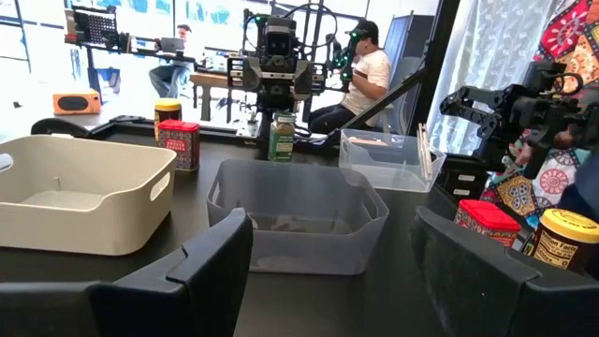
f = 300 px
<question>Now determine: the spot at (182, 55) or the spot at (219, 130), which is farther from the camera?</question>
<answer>the spot at (182, 55)</answer>
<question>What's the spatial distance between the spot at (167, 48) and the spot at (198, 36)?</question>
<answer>approximately 0.41 m</answer>
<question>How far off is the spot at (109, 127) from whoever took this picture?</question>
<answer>approximately 0.78 m</answer>
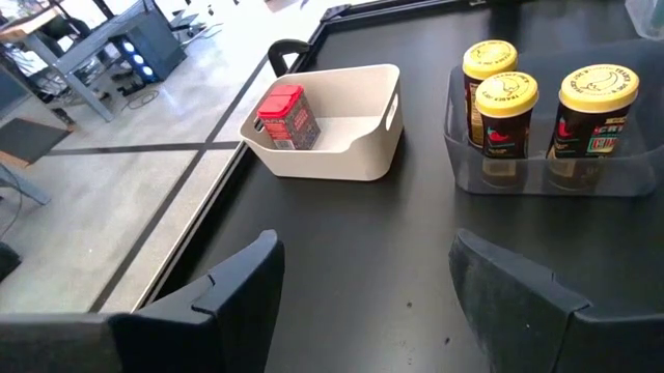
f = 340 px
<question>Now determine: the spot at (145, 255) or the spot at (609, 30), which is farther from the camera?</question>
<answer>the spot at (145, 255)</answer>
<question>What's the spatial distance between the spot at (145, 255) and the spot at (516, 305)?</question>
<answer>approximately 2.16 m</answer>
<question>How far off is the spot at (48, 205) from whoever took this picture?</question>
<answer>approximately 2.63 m</answer>
